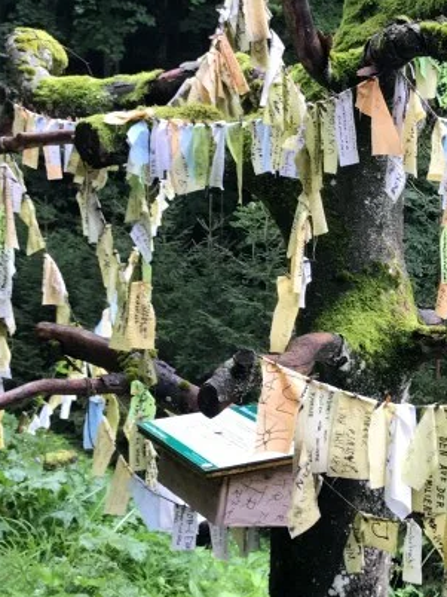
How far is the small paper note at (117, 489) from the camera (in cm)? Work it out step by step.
Endpoints: (123, 456), (111, 515)
Actual size ≈ 16.3 cm
Size in pixels = √((123 − 111)² + (515 − 456)²) = 60 px
Focal length ≈ 970 px
Depth = focal length × actual size / size in pixels = 970 × 16.3 / 60 = 263.5 cm
